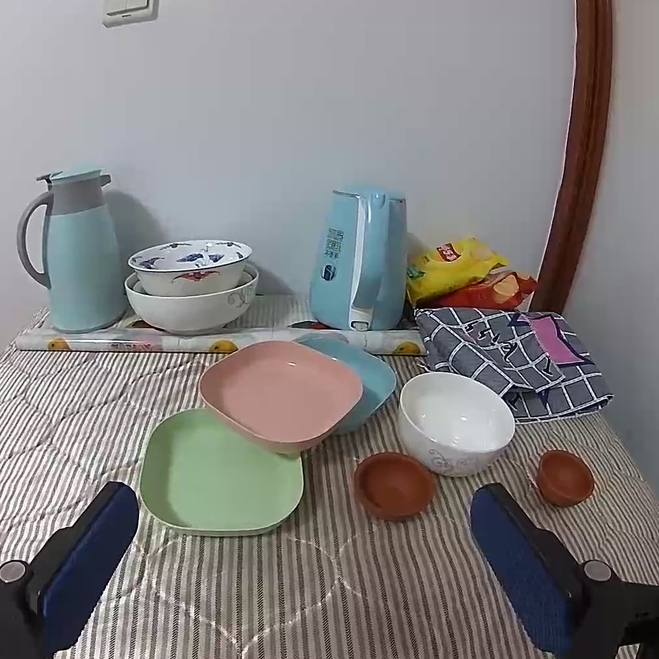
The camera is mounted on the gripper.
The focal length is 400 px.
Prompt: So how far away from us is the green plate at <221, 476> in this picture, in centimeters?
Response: around 35.3 cm

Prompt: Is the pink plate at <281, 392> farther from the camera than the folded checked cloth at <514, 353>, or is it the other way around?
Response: the folded checked cloth

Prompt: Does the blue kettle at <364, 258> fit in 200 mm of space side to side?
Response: yes

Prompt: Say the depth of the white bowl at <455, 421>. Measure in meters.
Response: around 0.405 m

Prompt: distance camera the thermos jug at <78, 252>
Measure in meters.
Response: around 0.474 m

